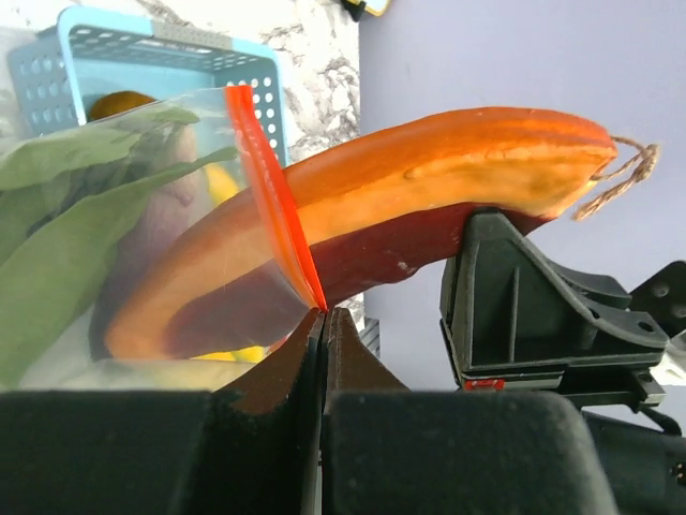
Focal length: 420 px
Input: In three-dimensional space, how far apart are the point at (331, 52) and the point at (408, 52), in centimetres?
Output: 15.9 centimetres
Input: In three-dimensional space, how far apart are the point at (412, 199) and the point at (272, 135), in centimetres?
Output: 31.5 centimetres
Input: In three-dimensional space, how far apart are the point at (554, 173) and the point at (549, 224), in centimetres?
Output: 60.4 centimetres
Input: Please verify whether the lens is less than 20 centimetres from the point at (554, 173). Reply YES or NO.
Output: YES
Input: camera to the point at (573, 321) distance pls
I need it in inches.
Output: 7.8 inches
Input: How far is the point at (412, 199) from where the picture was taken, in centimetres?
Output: 15.2 centimetres
